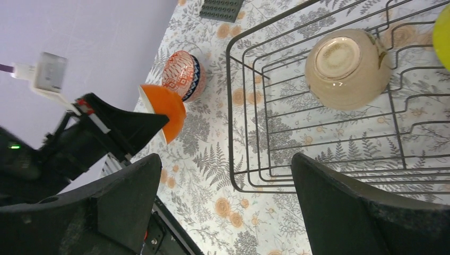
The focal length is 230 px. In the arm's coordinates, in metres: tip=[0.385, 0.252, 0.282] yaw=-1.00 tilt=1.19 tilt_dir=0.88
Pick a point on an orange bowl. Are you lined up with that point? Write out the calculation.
Orange bowl: pixel (163, 103)
Going straight down, the gripper lands at: (333, 170)
Offset right in the image ≈ -0.214 m
Offset up in the image ≈ 0.111 m
Image right, in the arm's axes = (cos(yaw), sin(yaw)) = (cos(-1.00), sin(-1.00)) = (0.540, -0.841)
Image up, in the arm's axes = (-sin(yaw), cos(yaw)) = (0.841, 0.540)
Move = offset right × image right + offset up × image up = -0.214 × (0.540, -0.841) + 0.111 × (0.841, 0.540) = (-0.022, 0.240) m
Goal = tip + move = (0.385, 0.252) + (-0.022, 0.240) = (0.363, 0.492) m
Length of the move = √((-0.022)² + 0.240²) = 0.241 m
Lined up (within 0.02 m)? 0.241 ≥ 0.02, so no
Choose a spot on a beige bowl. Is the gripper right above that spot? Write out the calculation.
Beige bowl: pixel (347, 71)
Going straight down, the gripper lands at: (333, 170)
Offset right in the image ≈ 0.050 m
Offset up in the image ≈ 0.119 m
Image right, in the arm's axes = (cos(yaw), sin(yaw)) = (cos(-1.00), sin(-1.00)) = (0.540, -0.841)
Image up, in the arm's axes = (-sin(yaw), cos(yaw)) = (0.841, 0.540)
Move = offset right × image right + offset up × image up = 0.050 × (0.540, -0.841) + 0.119 × (0.841, 0.540) = (0.127, 0.022) m
Goal = tip + move = (0.385, 0.252) + (0.127, 0.022) = (0.512, 0.274) m
Length of the move = √(0.127² + 0.022²) = 0.129 m
Lined up (within 0.02 m)? 0.129 ≥ 0.02, so no
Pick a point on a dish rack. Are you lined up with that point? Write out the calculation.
Dish rack: pixel (380, 142)
Going straight down, the gripper lands at: (333, 170)
Offset right in the image ≈ 0.068 m
Offset up in the image ≈ 0.039 m
Image right, in the arm's axes = (cos(yaw), sin(yaw)) = (cos(-1.00), sin(-1.00)) = (0.540, -0.841)
Image up, in the arm's axes = (-sin(yaw), cos(yaw)) = (0.841, 0.540)
Move = offset right × image right + offset up × image up = 0.068 × (0.540, -0.841) + 0.039 × (0.841, 0.540) = (0.070, -0.036) m
Goal = tip + move = (0.385, 0.252) + (0.070, -0.036) = (0.455, 0.216) m
Length of the move = √(0.070² + (-0.036)²) = 0.079 m
Lined up (within 0.02 m)? 0.079 ≥ 0.02, so no
